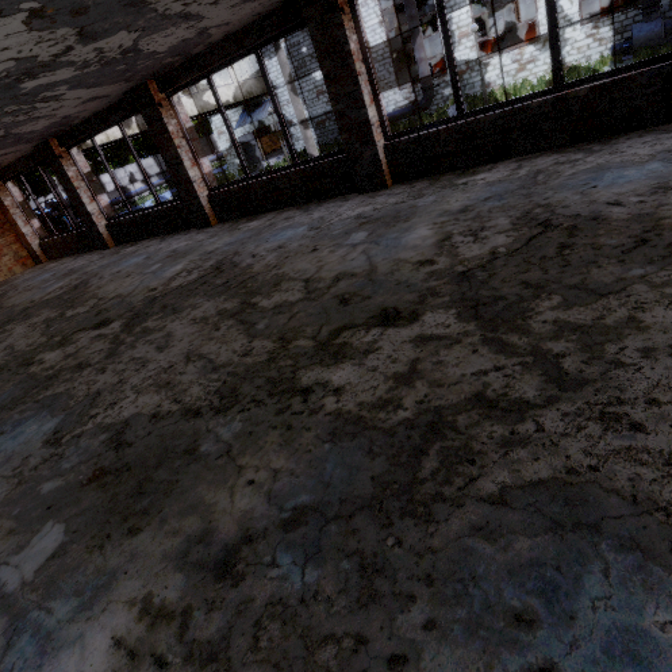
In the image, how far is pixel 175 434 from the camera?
308 centimetres

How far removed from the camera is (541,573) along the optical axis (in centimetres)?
165

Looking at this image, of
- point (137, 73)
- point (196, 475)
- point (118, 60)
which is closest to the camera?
point (196, 475)

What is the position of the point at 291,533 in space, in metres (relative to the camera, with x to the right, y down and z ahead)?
(-0.22, 0.92, 2.10)

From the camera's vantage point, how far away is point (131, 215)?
37.0ft

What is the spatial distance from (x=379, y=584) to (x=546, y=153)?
623 cm

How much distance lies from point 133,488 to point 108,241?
1154 centimetres

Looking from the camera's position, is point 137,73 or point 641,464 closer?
point 641,464

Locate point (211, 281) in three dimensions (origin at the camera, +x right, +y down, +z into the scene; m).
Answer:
(-1.78, -0.78, 6.01)

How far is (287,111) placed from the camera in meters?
28.2

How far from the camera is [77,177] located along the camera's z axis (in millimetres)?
11376

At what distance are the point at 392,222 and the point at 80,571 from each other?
4.82 metres

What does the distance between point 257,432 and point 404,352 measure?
1136mm

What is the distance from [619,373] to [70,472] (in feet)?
11.6

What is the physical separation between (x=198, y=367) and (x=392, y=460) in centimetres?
224

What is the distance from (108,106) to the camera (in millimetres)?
9360

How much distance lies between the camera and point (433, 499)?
79.7 inches

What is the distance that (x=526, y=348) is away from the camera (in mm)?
2703

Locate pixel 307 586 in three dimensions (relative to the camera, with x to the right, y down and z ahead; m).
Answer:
(-0.12, 1.02, 1.86)

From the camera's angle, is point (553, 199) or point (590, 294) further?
point (553, 199)

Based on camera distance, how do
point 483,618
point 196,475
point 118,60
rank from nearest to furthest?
1. point 483,618
2. point 196,475
3. point 118,60

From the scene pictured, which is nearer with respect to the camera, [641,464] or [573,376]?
[641,464]

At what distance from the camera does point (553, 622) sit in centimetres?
152
